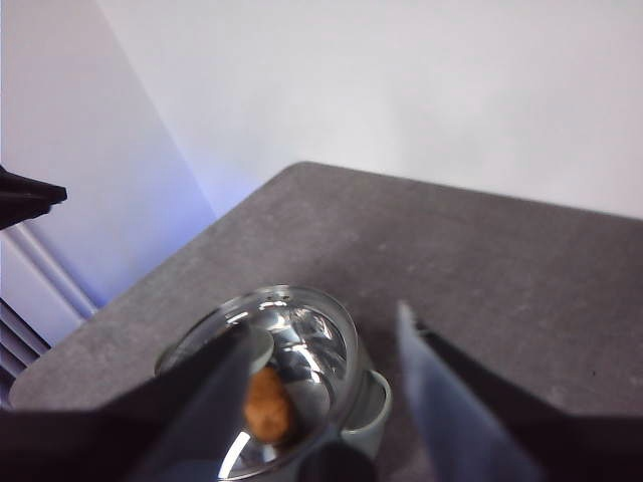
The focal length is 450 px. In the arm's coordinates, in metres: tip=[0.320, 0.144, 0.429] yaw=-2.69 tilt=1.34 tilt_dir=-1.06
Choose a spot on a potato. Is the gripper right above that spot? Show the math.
Potato: pixel (266, 407)
Going straight down, the gripper lands: below the image
Gap right in the image: about -0.135 m
Gap up in the image: about 0.199 m
Image right, in the arm's axes = (cos(yaw), sin(yaw)) = (cos(-2.69), sin(-2.69)) = (-0.900, -0.436)
Image up, in the arm's axes = (-sin(yaw), cos(yaw)) = (0.436, -0.900)
Move = gap right * image right + gap up * image up = -0.135 * (-0.900, -0.436) + 0.199 * (0.436, -0.900) = (0.208, -0.120) m
Goal = tip + move = (0.320, 0.144) + (0.208, -0.120) = (0.528, 0.024) m
Length of the move = sqrt(0.208^2 + (-0.120)^2) = 0.240 m
Lined up (within 0.02 m)? 0.240 >= 0.02, so no
